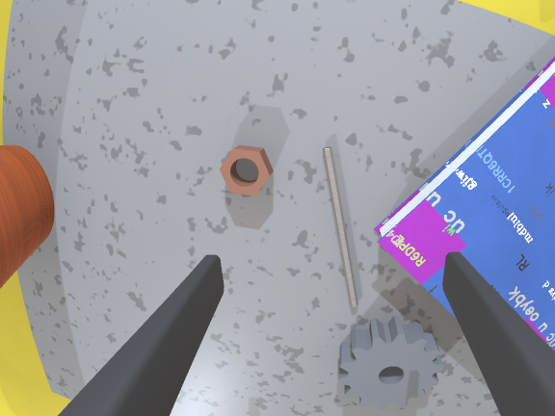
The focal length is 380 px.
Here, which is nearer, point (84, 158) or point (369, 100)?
point (369, 100)

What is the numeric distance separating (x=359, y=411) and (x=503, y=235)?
14.2 centimetres

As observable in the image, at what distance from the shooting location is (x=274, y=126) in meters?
0.160

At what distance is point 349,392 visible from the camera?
7.20 inches

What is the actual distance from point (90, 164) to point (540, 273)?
23.3cm

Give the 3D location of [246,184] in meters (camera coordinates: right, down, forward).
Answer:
(-0.014, -0.010, 0.164)

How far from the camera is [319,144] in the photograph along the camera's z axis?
0.525 feet

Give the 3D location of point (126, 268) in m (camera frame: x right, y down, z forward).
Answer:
(-0.084, 0.033, 0.196)

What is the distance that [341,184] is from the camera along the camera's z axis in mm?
164

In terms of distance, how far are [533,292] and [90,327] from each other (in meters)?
0.259

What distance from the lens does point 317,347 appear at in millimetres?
195

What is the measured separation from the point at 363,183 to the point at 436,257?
46 mm

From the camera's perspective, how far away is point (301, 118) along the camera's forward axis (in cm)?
15.8

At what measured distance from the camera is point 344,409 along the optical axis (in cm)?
20.9

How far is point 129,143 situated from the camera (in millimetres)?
173
